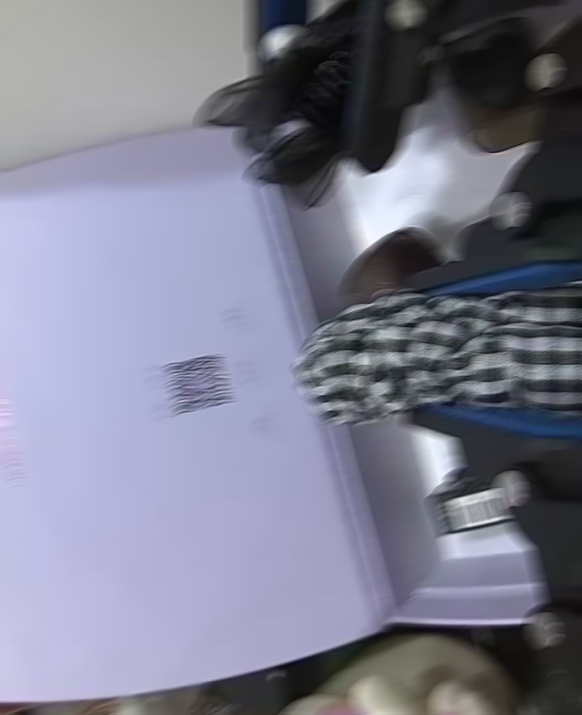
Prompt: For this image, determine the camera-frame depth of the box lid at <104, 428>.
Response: 15.8 centimeters

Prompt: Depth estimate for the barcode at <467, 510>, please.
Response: 16.7 centimeters

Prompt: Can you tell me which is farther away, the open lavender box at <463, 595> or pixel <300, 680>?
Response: pixel <300, 680>

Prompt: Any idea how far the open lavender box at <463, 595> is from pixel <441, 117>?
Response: 20.7 centimeters

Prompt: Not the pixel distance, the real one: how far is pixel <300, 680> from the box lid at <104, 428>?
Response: 14.7 centimeters

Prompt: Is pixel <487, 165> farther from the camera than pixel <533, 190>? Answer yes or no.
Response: yes

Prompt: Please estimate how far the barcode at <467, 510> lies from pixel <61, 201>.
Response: 20.6 centimeters

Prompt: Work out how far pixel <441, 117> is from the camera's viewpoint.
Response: 18.8 centimeters

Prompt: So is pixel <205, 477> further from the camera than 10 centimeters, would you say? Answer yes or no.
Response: yes

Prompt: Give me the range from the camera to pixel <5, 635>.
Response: 13.5 centimeters

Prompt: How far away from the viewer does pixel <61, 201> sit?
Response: 17.0 centimeters

